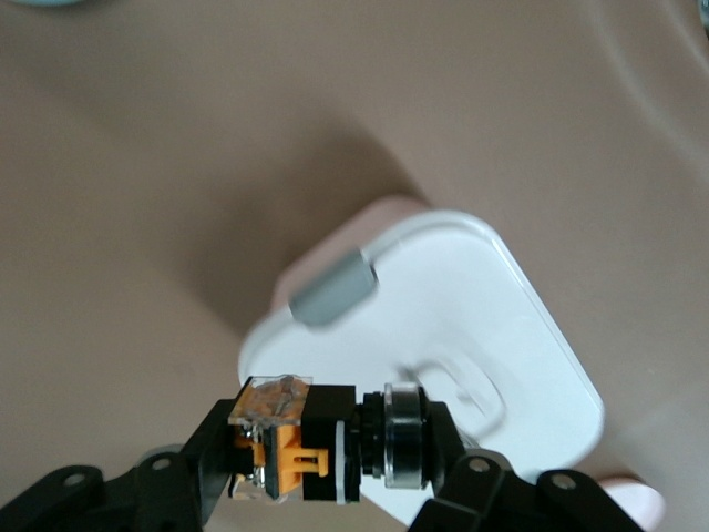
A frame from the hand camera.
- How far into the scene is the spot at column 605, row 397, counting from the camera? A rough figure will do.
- That's 618 mm.
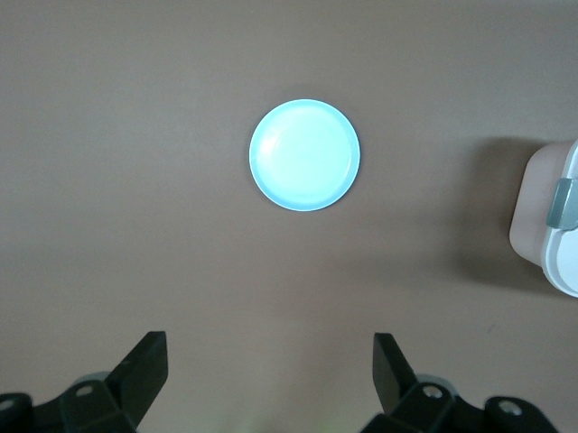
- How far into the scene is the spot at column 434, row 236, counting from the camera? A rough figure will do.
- That's 611 mm.
